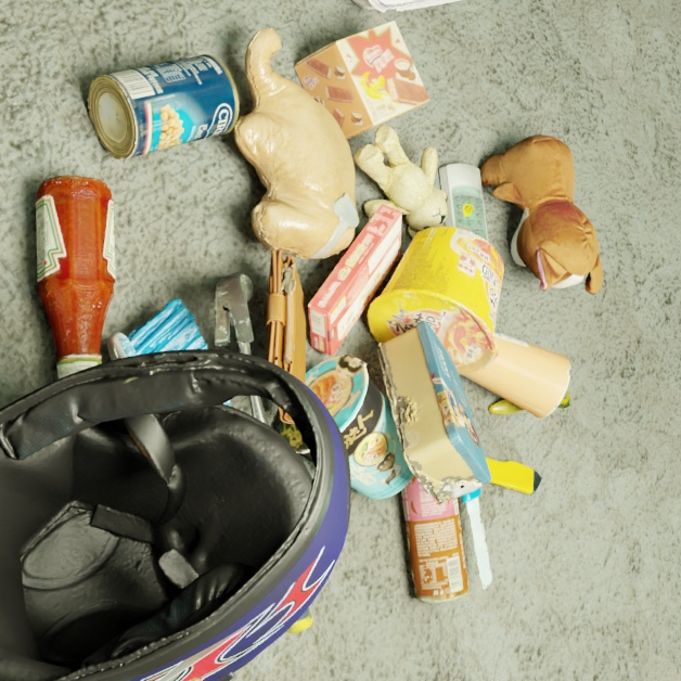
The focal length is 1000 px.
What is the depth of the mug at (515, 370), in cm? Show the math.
Opposite edges: (461, 369), (546, 416)
Actual span ~ 11.1 cm
Apparent span = sqrt((546 - 461)**2 + (416 - 369)**2) = 97 px
Depth = focal length * actual span / apparent span = 1000 * 11.1 / 97 = 114.4 cm
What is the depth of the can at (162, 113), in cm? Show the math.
Opposite edges: (91, 121), (237, 89)
Actual span ~ 13.4 cm
Apparent span = sqrt((237 - 91)**2 + (121 - 89)**2) = 149 px
Depth = focal length * actual span / apparent span = 1000 * 13.4 / 149 = 89.9 cm
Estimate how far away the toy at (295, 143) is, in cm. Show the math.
Opposite edges: (269, 28), (316, 258)
Actual span ~ 23.2 cm
Apparent span = sqrt((316 - 269)**2 + (258 - 28)**2) = 235 px
Depth = focal length * actual span / apparent span = 1000 * 23.2 / 235 = 98.7 cm
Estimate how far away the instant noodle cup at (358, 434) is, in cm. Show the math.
Opposite edges: (333, 358), (393, 496)
Actual span ~ 14.7 cm
Apparent span = sqrt((393 - 333)**2 + (496 - 358)**2) = 150 px
Depth = focal length * actual span / apparent span = 1000 * 14.7 / 150 = 98.0 cm
